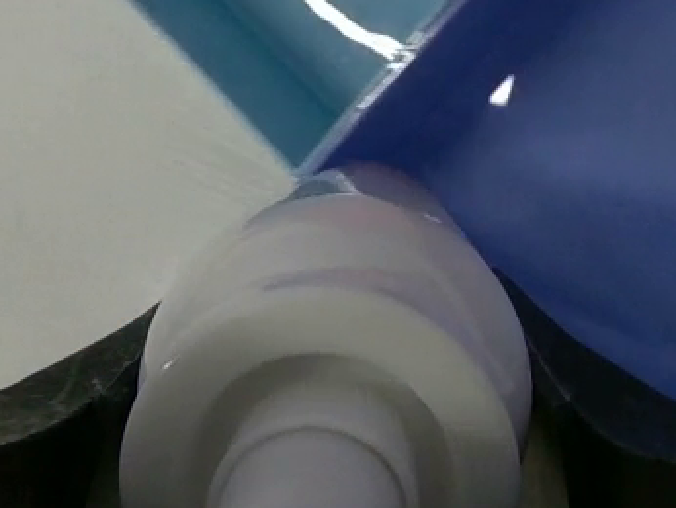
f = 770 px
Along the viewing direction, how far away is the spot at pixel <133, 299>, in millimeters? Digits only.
360
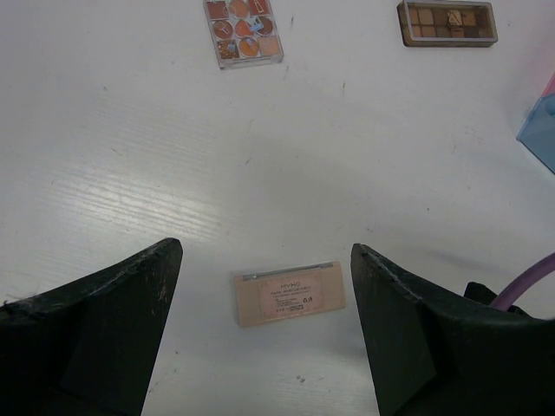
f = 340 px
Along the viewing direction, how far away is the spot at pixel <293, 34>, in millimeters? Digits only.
353
